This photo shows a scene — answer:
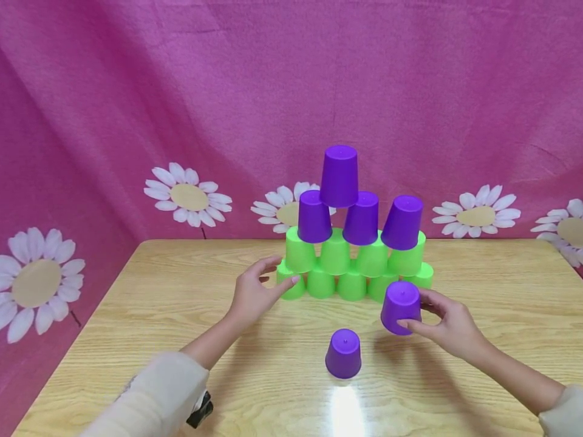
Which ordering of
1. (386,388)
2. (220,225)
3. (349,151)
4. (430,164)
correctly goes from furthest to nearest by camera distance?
(220,225), (430,164), (386,388), (349,151)

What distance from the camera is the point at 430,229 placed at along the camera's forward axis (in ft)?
2.29

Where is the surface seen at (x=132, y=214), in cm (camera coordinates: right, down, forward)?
(-35.3, -1.1, 70.8)

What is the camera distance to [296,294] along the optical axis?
2.024 feet

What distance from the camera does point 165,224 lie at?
73.9cm

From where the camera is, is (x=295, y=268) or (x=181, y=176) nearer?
(x=295, y=268)

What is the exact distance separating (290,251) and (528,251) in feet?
1.82

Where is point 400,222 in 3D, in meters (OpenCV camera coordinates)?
(0.164, 0.007, 0.445)

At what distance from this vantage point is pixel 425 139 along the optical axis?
1.696ft

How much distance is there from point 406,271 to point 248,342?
315 mm

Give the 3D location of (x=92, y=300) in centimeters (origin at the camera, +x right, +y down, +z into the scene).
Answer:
(-37.7, 17.2, 61.0)

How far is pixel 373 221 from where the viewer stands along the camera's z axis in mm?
476

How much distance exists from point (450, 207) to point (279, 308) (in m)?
0.42

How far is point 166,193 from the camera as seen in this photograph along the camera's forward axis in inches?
26.24

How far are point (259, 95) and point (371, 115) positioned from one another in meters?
0.19

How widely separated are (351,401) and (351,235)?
0.924ft

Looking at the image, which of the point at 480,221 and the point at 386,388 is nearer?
the point at 386,388

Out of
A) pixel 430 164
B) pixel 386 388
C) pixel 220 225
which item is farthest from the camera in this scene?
pixel 220 225

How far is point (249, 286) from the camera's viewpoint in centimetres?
43.4

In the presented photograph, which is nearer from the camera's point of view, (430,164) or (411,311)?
(411,311)

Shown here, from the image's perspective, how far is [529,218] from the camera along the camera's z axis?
62.7 centimetres

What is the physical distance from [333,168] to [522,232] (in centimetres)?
54.7

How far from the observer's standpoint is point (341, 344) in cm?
45.0
